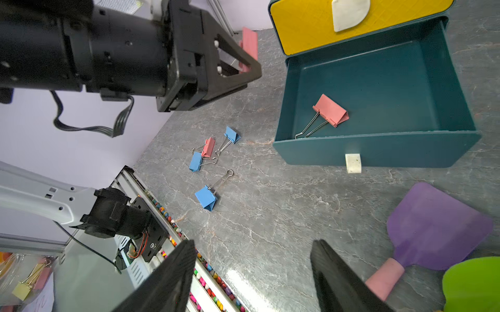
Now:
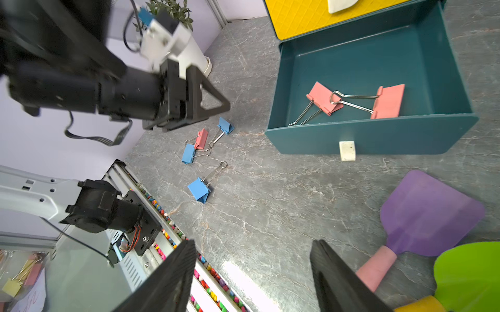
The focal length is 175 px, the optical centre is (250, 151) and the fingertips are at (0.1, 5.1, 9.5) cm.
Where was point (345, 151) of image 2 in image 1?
[351, 164]
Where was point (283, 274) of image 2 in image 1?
[290, 285]
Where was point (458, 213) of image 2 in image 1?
[466, 226]
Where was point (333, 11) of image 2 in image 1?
[338, 29]
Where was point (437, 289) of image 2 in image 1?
[446, 303]
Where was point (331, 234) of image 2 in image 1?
[337, 245]
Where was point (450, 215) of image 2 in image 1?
[457, 228]
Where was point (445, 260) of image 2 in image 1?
[454, 274]
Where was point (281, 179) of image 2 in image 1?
[287, 189]
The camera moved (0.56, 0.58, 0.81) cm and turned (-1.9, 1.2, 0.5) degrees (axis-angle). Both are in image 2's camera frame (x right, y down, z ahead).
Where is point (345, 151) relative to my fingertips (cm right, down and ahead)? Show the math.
Same point in image 1: (351, 164)
Lens distortion: small
With the camera's turn undone = (351, 164) rotated by (1.9, -1.2, -0.5) degrees = (346, 157)
Disparity in y = 157 − 151 = 6 px, too small to triangulate
Depth ≈ 19.7 cm
Right of the camera = (x − centre x) × depth / focal length = (345 − 250) × 19.7 / 175 = 10.7 cm
Down from the camera = (y − centre y) × depth / focal length = (151 − 151) × 19.7 / 175 = 0.0 cm
Offset = (right, down, depth) − fingertips = (10.7, 0.0, 19.7) − (0.1, 5.1, 9.5) = (10.6, -5.1, 10.2) cm
Between the fingers? no
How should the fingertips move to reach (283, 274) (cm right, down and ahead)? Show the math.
Same point in image 1: (290, 285)
Lens distortion: small
With the camera's turn undone = (290, 285) rotated by (1.9, -1.2, -0.5) degrees = (286, 275)
Disparity in x = 286 − 283 = 3 px, too small to triangulate
Depth ≈ 25.9 cm
Right of the camera ≈ 4.8 cm
Down from the camera ≈ 17.0 cm
Offset = (right, down, depth) − fingertips = (4.8, 17.0, 25.9) − (0.1, 5.1, 9.5) = (4.7, 11.9, 16.4) cm
Between the fingers? no
